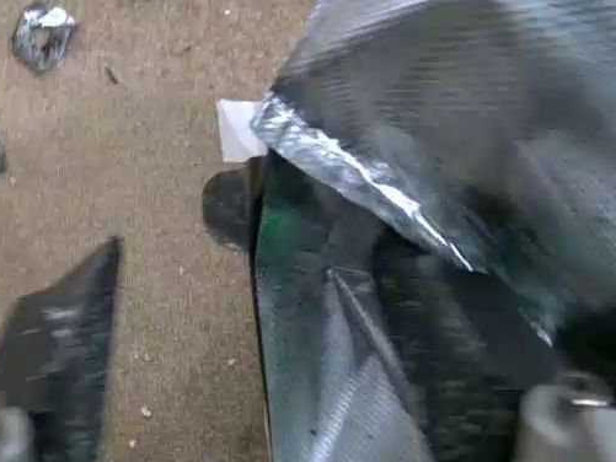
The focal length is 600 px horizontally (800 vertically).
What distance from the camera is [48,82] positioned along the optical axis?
18.20 inches

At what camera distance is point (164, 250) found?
424 millimetres

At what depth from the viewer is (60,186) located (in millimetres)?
423

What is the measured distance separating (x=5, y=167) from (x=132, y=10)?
0.551 feet

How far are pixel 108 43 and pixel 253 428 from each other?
0.915 feet

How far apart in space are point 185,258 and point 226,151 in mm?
84

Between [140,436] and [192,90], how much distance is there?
0.23 meters

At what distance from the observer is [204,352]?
39.8 centimetres

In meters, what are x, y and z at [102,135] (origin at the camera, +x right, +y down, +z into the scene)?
(-0.160, -0.056, 0.453)

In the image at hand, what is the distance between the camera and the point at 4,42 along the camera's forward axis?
0.47 metres

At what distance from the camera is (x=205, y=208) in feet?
1.46

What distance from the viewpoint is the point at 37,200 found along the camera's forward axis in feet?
1.35

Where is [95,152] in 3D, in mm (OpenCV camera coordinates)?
(-162, -45, 444)

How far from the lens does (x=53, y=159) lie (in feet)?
1.42

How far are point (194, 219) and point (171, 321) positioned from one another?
0.221 ft

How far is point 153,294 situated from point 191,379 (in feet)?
0.17

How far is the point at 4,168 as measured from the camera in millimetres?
416

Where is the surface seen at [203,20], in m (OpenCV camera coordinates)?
(-0.095, -0.143, 0.540)
